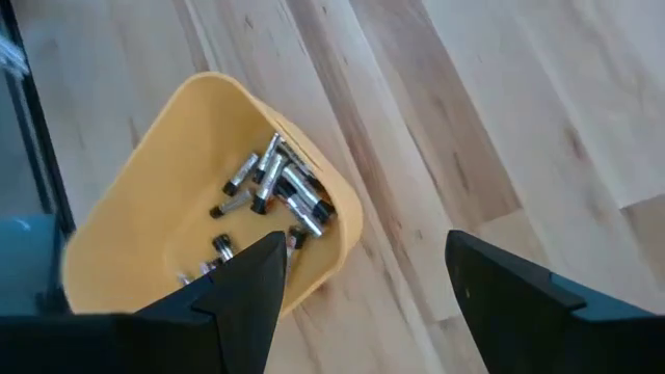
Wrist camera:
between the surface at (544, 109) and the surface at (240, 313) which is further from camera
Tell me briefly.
It's the surface at (544, 109).

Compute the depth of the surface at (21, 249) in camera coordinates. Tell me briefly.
0.345 m, roughly.

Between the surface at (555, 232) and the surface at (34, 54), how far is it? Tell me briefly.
approx 0.547 m

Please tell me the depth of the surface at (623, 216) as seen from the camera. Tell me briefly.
It's roughly 0.187 m from the lens.

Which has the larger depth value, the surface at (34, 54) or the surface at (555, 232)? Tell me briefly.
Looks like the surface at (34, 54).

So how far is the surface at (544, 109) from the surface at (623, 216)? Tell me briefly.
They're about 0.074 m apart.

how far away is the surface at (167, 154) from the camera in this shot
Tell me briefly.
Roughly 0.228 m from the viewpoint.

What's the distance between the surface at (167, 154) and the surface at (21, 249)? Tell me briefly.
Roughly 0.258 m in a straight line.

